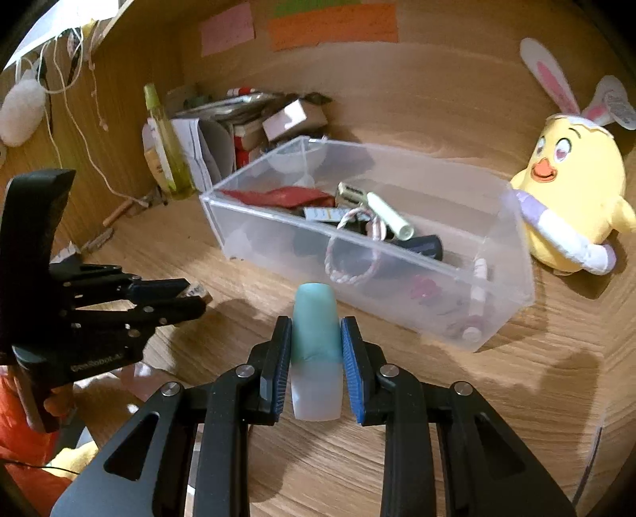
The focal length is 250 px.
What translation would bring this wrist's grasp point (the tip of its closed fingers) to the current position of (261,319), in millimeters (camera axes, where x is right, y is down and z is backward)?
(-43, 9, -65)

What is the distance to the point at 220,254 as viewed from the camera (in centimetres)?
25.9

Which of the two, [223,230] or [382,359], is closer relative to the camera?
[382,359]

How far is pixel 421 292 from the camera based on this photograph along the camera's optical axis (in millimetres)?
137

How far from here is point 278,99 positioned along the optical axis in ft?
0.952

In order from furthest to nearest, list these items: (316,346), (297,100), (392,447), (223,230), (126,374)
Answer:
1. (297,100)
2. (223,230)
3. (126,374)
4. (316,346)
5. (392,447)

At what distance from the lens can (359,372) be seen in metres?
0.077

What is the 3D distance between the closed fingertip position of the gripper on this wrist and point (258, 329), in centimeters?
7.5

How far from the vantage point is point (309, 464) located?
4.40 inches

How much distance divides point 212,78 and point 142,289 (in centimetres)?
46.2

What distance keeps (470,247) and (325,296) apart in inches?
7.56

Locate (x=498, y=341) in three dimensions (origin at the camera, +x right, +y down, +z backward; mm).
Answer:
(148, 62, -149)

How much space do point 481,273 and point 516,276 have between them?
66mm

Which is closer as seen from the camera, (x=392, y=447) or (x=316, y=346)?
(x=392, y=447)

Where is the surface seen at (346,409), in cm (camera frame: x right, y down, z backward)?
(2.1, 9.3, -13.6)

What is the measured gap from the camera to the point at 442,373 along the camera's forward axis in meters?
0.143

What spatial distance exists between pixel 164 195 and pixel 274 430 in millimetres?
435

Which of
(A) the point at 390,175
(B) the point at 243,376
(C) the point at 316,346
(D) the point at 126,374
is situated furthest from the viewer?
(A) the point at 390,175

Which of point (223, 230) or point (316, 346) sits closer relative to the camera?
point (316, 346)

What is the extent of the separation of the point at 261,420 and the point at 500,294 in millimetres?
124

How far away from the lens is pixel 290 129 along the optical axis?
0.311m

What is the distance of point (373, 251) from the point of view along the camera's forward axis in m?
0.135

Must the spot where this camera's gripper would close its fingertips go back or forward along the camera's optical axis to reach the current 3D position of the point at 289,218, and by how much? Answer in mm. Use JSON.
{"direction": "forward", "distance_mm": 29}

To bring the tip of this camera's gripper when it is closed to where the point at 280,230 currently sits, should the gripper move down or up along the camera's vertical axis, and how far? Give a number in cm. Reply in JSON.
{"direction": "up", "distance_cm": 6.0}

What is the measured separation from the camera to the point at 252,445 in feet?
0.400

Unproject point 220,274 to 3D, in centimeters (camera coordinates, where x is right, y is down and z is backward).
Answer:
(-9.4, 1.1, -23.6)

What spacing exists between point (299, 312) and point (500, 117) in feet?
1.137
